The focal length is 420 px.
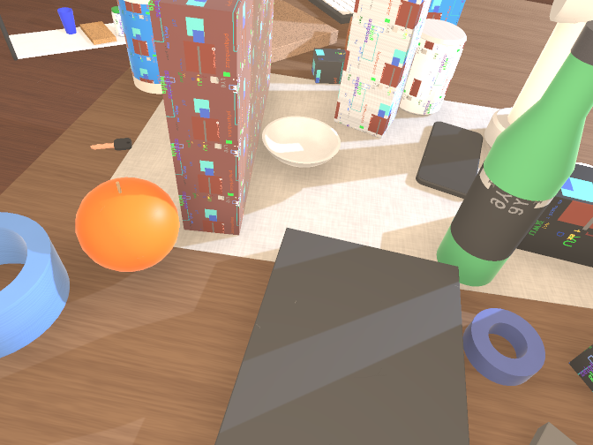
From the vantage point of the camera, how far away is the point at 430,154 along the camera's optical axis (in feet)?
1.714

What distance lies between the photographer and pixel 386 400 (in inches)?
11.21

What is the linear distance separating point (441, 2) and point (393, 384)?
681 mm

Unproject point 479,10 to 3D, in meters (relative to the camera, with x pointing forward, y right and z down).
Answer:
(0.935, 0.417, -0.483)

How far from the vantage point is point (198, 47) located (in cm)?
27.7

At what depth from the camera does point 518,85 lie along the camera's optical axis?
0.697m

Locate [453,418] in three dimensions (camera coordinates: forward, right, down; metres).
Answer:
(0.280, 0.107, 0.134)

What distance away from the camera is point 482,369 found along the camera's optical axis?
0.332 meters

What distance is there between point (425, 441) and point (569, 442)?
0.112 metres

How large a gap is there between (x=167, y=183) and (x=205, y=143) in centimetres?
13.9

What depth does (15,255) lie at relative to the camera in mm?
361

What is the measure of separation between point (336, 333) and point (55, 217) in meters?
0.292

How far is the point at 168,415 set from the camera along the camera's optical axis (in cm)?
29.5

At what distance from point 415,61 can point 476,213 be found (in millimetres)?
289

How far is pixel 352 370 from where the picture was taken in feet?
0.976

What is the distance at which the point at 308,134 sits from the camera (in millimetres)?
527

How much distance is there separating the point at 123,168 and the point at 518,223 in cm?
39.7

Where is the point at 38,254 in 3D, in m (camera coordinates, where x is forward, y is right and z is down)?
(0.320, -0.194, 0.024)
